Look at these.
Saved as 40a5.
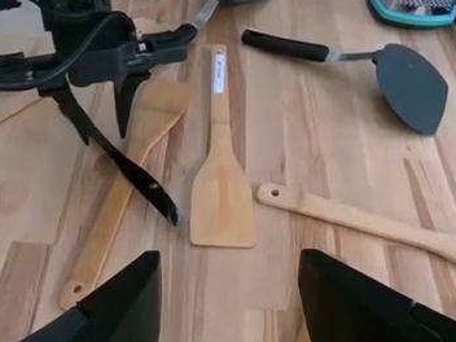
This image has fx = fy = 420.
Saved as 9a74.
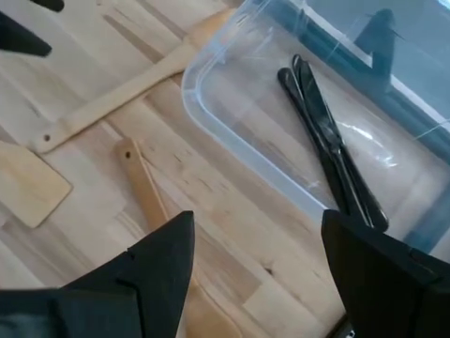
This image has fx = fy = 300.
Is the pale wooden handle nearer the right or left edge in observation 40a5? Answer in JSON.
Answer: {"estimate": "left"}
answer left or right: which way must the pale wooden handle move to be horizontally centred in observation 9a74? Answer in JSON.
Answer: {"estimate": "right"}
